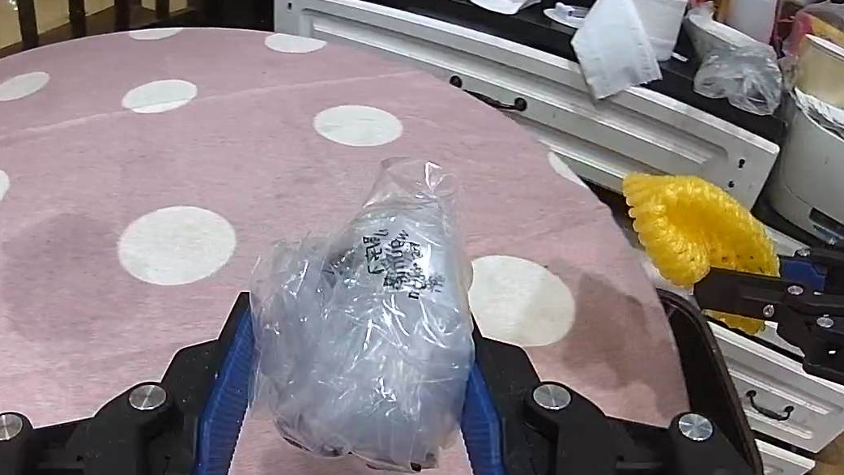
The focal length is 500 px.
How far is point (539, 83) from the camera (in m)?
0.600
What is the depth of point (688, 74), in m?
0.490
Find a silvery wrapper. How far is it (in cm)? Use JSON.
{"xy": [362, 323], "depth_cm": 10.2}
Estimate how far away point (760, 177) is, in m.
0.460
